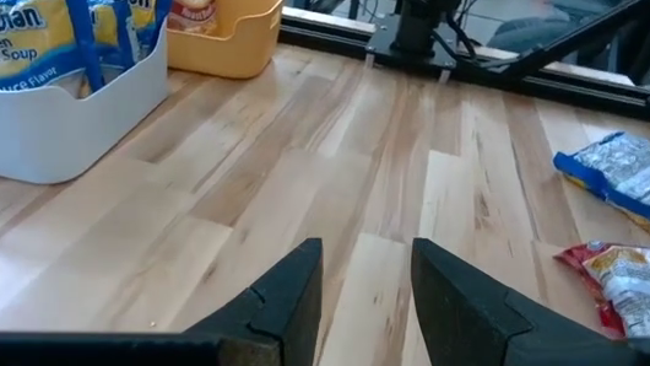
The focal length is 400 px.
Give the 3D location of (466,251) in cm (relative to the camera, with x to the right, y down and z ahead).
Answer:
(10.7, 5.1, 29.5)

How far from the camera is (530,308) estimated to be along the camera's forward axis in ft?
0.21

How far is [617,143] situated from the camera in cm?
40.2

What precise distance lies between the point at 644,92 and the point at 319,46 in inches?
18.19

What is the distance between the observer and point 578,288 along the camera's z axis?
277 mm

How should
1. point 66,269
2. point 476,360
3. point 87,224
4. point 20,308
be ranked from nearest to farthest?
point 476,360
point 20,308
point 66,269
point 87,224

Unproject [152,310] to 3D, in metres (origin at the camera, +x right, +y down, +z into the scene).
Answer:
(-0.100, 0.074, 0.231)

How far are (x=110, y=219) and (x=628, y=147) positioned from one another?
0.48m

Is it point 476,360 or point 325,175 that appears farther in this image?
point 325,175

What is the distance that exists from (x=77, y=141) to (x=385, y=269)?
9.88 inches

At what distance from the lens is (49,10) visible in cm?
29.2

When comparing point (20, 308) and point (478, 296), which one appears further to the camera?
point (20, 308)

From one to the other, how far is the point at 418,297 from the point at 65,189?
0.992ft

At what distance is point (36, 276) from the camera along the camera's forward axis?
24.1cm

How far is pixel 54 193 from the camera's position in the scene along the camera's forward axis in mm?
298

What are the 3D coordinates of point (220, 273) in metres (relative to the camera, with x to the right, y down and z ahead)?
(-0.067, 0.058, 0.257)

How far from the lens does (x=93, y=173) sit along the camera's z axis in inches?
12.60

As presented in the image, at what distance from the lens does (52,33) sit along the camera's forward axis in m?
0.30

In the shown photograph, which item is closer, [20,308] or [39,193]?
[20,308]

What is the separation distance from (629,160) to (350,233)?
0.970ft

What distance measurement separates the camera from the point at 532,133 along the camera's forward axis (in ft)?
1.50

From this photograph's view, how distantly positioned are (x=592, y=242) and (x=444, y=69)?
1.044 feet

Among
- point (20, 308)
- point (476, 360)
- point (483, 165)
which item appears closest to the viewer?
point (476, 360)
